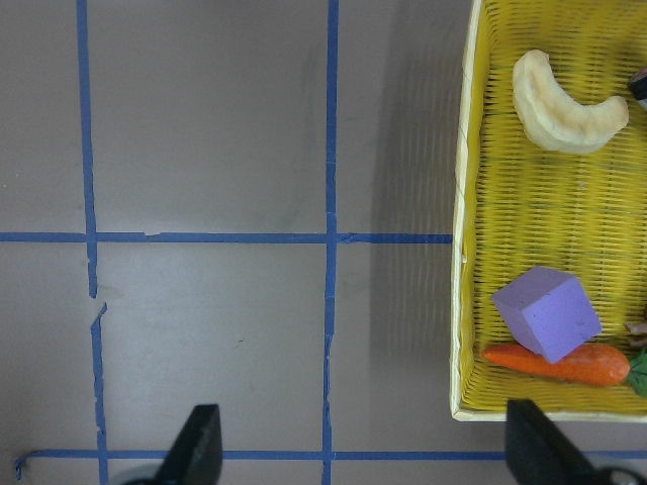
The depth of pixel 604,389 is 18.4in.
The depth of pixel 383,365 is 19.7in.
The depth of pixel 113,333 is 19.5in.
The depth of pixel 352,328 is 19.5in.
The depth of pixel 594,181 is 18.5in.
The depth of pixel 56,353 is 19.6in.
